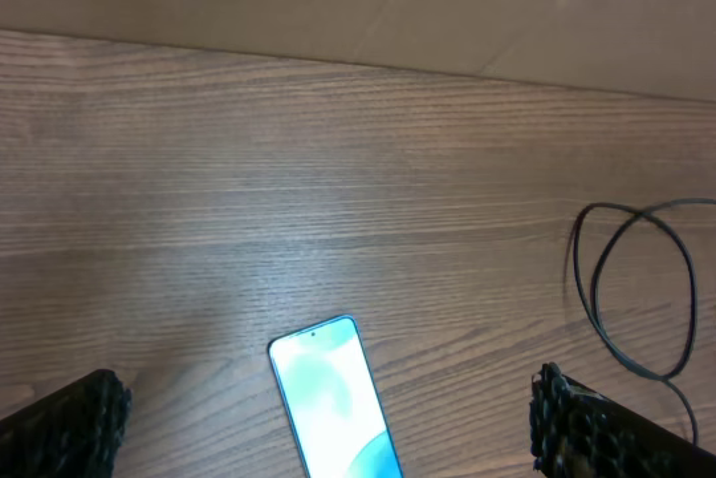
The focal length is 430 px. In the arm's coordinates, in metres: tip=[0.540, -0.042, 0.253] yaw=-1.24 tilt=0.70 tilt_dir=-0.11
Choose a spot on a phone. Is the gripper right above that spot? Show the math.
Phone: at (318, 359)
Spot straight below the gripper: (217, 334)
Gap right in the image ≈ 0.080 m
Gap up in the image ≈ -0.020 m
Image right, in the arm's axes = (cos(yaw), sin(yaw)) = (cos(-1.24), sin(-1.24)) = (0.325, -0.946)
Image up, in the arm's axes = (-sin(yaw), cos(yaw)) = (0.946, 0.325)
Move = gap right × image right + gap up × image up = 0.080 × (0.325, -0.946) + (-0.020) × (0.946, 0.325) = (0.007, -0.082) m
Target = tip + move = (0.540, -0.042) + (0.007, -0.082) = (0.547, -0.124) m
Distance to move = √(0.007² + (-0.082)²) = 0.082 m
Lined up (within 0.02 m)? 0.082 ≥ 0.02, so no
